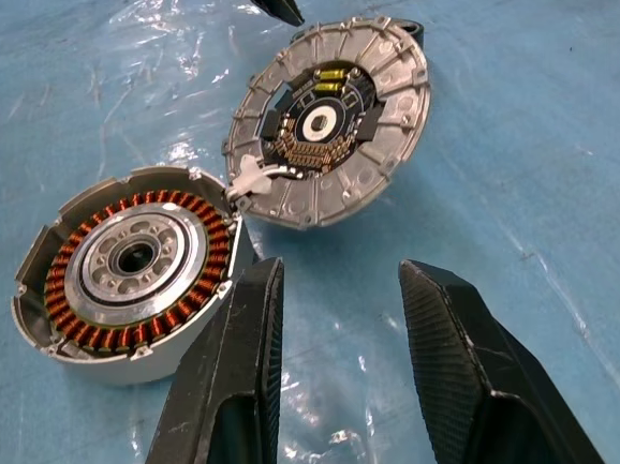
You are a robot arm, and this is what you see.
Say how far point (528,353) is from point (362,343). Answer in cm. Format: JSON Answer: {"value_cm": 11.3}
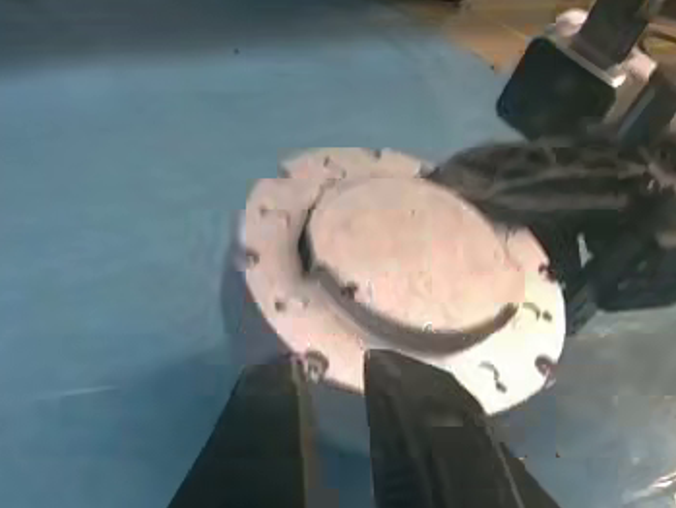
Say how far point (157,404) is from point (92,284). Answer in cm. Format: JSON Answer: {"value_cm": 7.2}
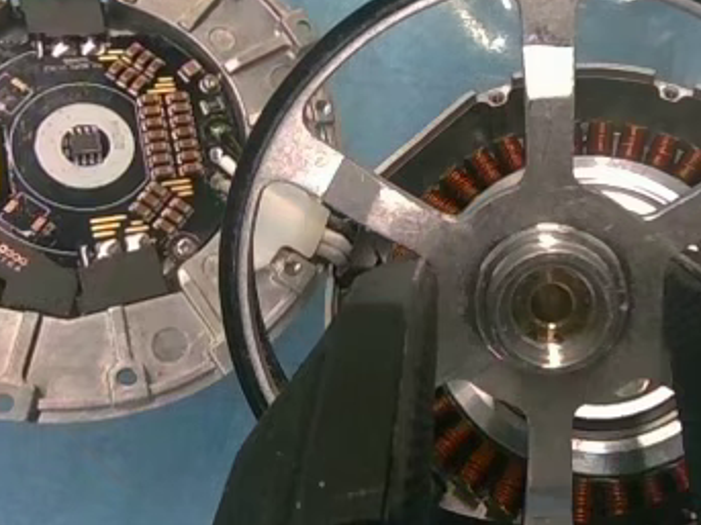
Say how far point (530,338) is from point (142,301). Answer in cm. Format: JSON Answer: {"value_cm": 6.7}
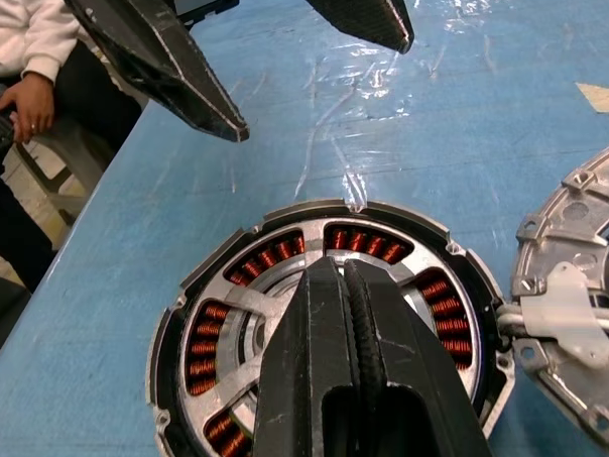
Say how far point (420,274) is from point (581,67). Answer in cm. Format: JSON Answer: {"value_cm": 19.4}
